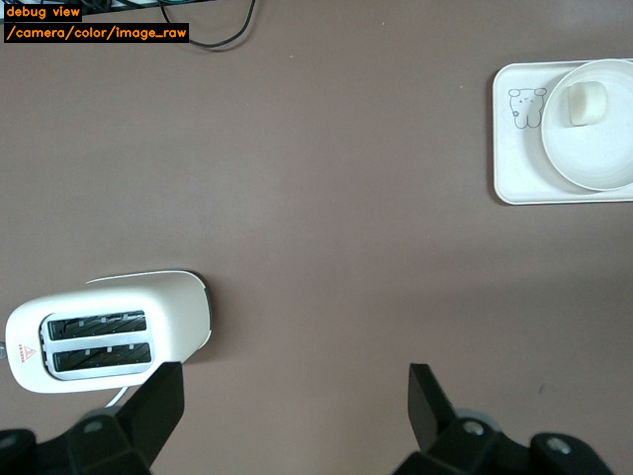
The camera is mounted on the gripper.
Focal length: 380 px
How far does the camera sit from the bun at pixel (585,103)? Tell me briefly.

Its depth is about 22.7 inches.

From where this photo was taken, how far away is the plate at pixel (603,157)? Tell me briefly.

The depth is 23.5 inches.

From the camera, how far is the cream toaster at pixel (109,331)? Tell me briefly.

About 20.6 inches.

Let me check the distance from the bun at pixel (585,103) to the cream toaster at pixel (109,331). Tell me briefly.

Straight line: 30.3 inches.

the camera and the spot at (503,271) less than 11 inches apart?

No.

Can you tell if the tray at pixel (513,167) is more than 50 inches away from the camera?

No.

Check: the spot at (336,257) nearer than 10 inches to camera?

No.

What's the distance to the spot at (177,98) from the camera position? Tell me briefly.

I'd say 24.6 inches.

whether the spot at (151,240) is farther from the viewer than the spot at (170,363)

Yes.

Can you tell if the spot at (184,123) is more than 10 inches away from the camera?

Yes.

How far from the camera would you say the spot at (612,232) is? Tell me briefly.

The spot at (612,232) sits about 24.1 inches away.

